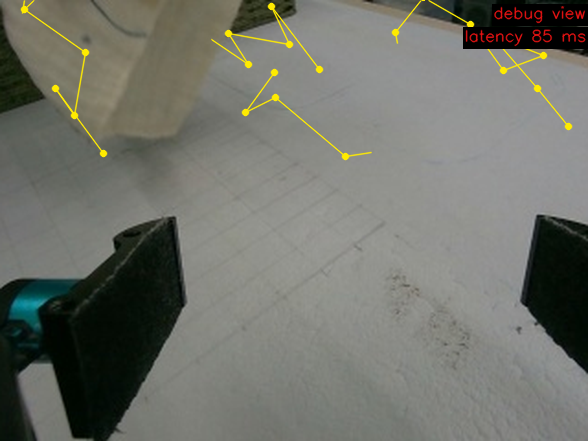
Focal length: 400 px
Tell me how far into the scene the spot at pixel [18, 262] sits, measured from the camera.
That's 0.228 meters.
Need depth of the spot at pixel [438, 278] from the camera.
The camera is 0.190 meters from the spot at pixel [438, 278].
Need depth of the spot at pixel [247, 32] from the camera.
That's 0.465 meters.
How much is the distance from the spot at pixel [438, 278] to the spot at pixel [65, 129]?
Around 0.314 meters, point to point.
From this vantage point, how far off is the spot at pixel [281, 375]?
Around 0.164 meters.
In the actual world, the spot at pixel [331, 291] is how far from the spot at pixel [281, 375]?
Close to 0.047 meters.
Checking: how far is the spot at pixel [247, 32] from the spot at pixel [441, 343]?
Around 0.420 meters, point to point.
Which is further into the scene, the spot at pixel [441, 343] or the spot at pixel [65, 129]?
The spot at pixel [65, 129], I'd say.
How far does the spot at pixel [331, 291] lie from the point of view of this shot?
Depth: 0.192 meters.
